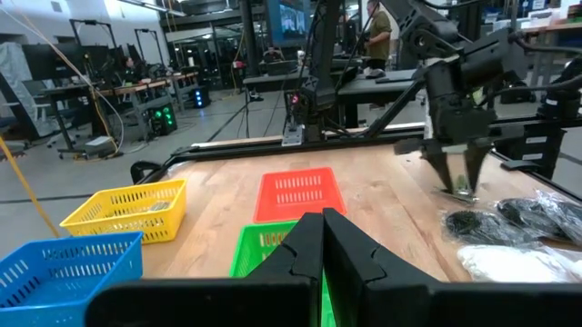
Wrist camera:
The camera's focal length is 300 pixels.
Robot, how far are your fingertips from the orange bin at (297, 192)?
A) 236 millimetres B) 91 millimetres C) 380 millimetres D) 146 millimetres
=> C)
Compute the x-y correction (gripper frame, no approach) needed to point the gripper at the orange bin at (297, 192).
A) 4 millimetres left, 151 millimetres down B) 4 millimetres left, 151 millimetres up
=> A)
